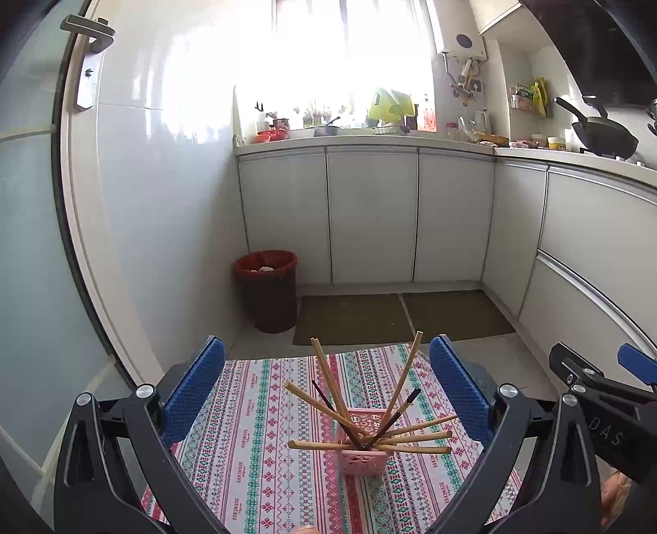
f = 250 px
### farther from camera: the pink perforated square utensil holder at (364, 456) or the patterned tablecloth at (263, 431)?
the patterned tablecloth

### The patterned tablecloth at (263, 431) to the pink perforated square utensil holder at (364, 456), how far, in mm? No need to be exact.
211 mm

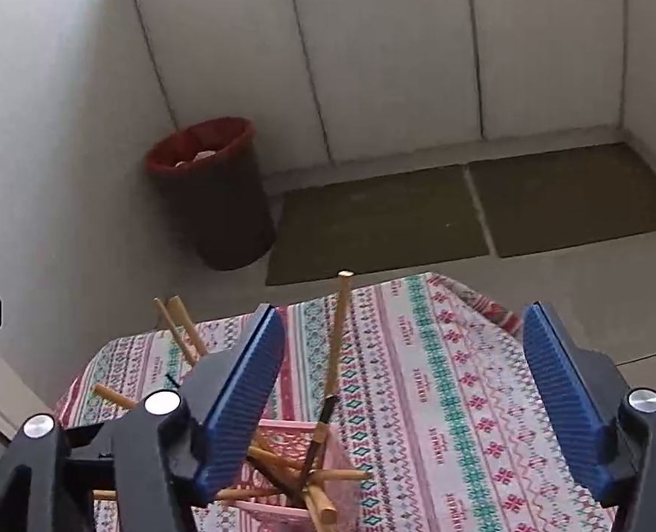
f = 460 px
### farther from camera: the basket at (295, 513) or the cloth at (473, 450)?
the cloth

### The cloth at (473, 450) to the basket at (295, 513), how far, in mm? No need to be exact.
186 mm

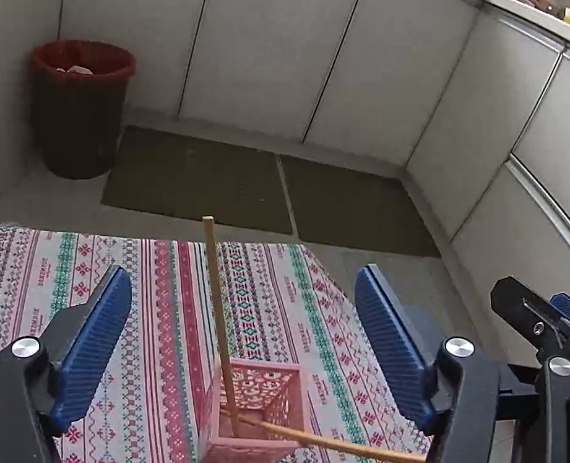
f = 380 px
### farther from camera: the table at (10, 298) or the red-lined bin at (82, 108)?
the red-lined bin

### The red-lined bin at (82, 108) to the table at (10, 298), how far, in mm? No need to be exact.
559 mm

